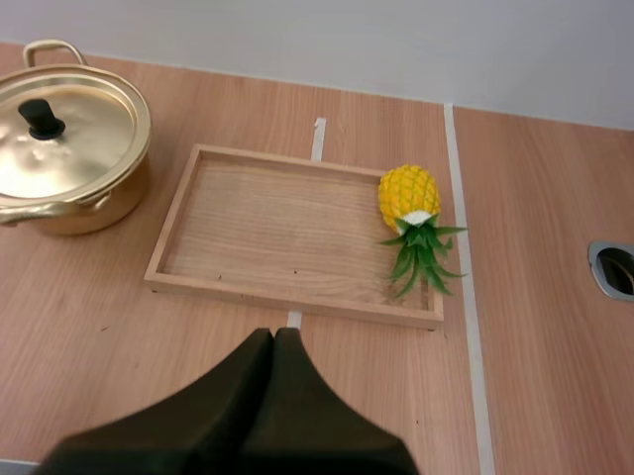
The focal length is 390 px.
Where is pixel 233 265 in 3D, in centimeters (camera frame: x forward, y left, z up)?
(35.7, 8.0, -2.3)

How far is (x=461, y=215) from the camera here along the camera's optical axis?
1.378ft

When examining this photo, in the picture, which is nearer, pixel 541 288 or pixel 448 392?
pixel 448 392

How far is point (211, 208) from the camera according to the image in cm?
38.6

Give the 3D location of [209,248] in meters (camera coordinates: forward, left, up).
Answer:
(0.363, 0.104, -0.007)

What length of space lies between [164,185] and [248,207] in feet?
0.313

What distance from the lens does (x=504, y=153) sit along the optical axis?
0.473 meters

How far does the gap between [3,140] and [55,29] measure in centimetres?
23.3

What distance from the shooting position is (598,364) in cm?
35.1

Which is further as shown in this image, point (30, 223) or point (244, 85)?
point (244, 85)

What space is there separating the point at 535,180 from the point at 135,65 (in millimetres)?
521

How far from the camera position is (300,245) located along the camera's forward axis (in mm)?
374

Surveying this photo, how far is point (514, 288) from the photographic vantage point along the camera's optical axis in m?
0.382

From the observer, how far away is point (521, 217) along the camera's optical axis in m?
0.427

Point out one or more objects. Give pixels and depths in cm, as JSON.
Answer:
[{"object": "gold pot", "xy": [70, 138], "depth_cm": 32.8}, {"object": "wooden tray", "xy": [266, 233], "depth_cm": 37.8}, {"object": "yellow pineapple", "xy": [410, 201], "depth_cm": 34.5}, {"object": "round metal grommet", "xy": [613, 266], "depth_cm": 40.4}]

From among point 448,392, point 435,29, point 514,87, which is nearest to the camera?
point 448,392

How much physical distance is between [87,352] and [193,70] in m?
0.365

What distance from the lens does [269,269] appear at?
14.12 inches
